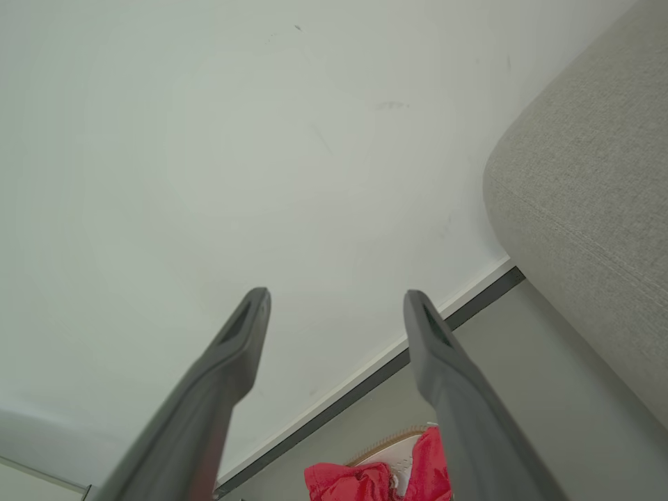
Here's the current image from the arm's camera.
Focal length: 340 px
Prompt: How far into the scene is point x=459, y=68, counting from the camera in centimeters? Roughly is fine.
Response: Approx. 50cm.

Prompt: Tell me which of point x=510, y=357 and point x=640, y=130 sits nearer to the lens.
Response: Point x=640, y=130.

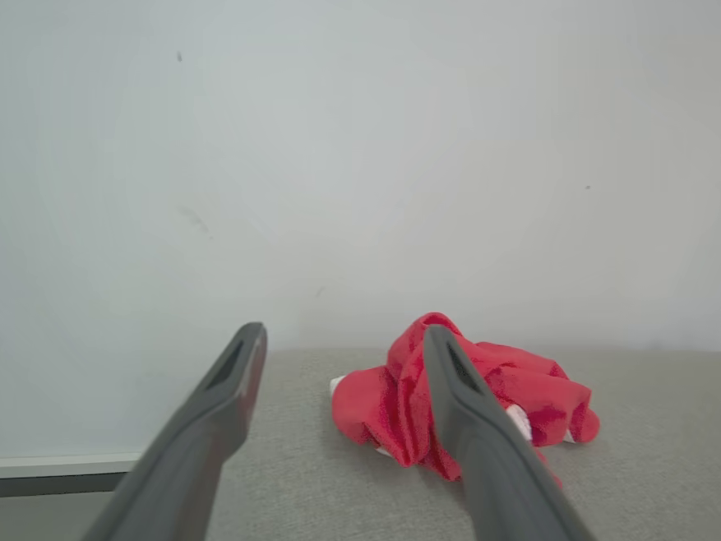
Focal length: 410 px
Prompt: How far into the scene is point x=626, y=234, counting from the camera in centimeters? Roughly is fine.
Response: Approx. 63cm.

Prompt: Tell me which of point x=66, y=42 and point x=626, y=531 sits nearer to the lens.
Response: Point x=626, y=531.

